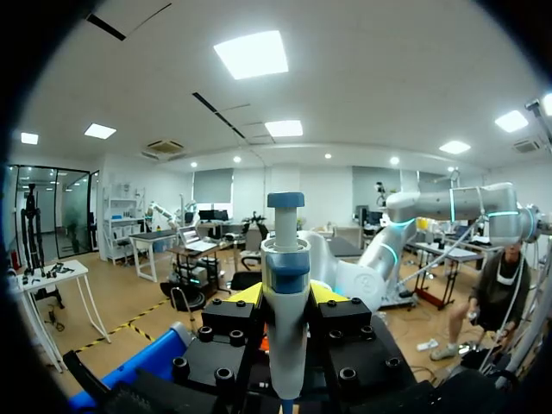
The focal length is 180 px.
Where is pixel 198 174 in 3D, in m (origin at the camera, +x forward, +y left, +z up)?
(5.799, 3.009, 1.428)

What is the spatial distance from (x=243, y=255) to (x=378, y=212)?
12.811 ft

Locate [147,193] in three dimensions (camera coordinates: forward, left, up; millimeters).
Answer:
(3957, 3741, 598)

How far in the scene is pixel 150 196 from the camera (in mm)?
4062

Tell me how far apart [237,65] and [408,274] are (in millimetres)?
4143

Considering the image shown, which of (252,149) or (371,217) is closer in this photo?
(252,149)

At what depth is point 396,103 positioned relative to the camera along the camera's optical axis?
1764mm

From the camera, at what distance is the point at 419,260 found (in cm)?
353.0

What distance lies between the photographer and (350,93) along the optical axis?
5.887 feet

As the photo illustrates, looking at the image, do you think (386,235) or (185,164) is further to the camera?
(185,164)

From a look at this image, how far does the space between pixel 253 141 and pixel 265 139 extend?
0.292m

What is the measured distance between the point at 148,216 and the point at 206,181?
12.376 feet

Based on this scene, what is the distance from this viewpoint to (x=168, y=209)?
480.9 centimetres

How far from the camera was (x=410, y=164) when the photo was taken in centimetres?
430.4

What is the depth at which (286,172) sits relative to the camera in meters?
5.258

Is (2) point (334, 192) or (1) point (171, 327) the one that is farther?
(2) point (334, 192)

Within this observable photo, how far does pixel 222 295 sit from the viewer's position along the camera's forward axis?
229.5 centimetres

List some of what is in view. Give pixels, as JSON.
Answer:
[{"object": "pipette", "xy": [285, 260]}]
